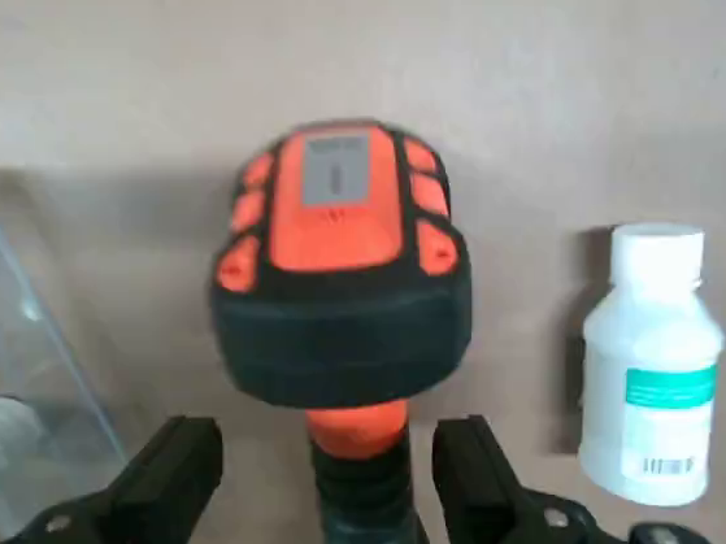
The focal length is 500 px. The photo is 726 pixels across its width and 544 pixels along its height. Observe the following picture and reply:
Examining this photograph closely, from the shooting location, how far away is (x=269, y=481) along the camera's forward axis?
0.232 meters

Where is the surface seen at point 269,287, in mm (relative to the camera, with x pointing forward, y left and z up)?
(111, 21, -3)

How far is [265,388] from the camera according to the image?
11.3 centimetres

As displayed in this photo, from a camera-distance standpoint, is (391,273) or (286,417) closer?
(391,273)

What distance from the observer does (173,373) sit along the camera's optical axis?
0.716 feet

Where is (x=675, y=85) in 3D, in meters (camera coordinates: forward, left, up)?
(0.188, -0.118, 0.070)

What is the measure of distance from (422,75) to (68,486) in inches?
9.47

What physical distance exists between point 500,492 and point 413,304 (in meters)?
0.042

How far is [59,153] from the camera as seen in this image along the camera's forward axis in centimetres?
19.4

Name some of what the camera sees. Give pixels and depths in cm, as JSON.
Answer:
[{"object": "white bottle", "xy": [650, 370], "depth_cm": 17.4}]

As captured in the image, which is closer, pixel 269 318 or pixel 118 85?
pixel 269 318

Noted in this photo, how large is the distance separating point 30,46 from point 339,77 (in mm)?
115

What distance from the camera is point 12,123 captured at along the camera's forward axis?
0.191 m

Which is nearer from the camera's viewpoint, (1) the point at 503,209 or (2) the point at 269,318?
(2) the point at 269,318

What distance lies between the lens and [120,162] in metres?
0.195

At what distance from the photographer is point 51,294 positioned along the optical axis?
0.209 metres

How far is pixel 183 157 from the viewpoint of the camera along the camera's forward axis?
0.639 feet
